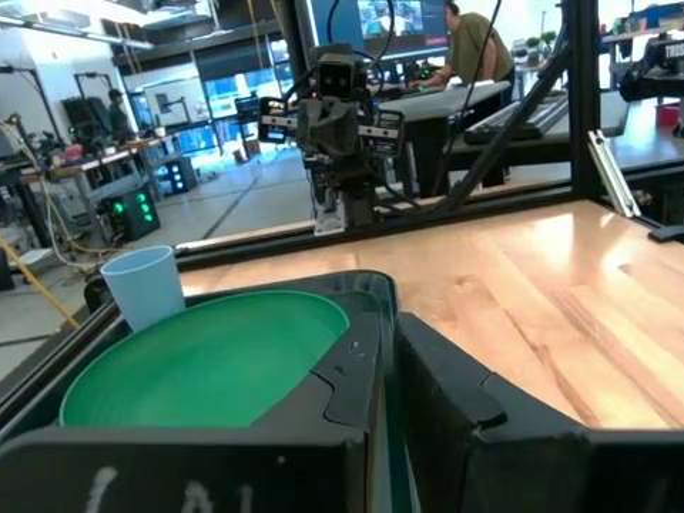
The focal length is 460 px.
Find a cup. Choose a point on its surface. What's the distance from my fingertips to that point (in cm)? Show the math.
Where the fingertips would meet: at (387, 341), depth ≈ 11.0 cm
Cup: at (138, 272), depth ≈ 48.9 cm
Forward = object depth - fingertip depth = 48.9 - 11.0 = 37.9 cm
Right of the fingertips ≈ -22.9 cm
Down from the fingertips ≈ -0.6 cm
Total distance = √(forward² + right² + down²) = √(37.9² + (-22.9)² + (-0.6)²) = 44.3 cm
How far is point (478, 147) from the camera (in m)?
0.959
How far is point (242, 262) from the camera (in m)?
0.771
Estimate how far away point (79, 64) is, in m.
5.093
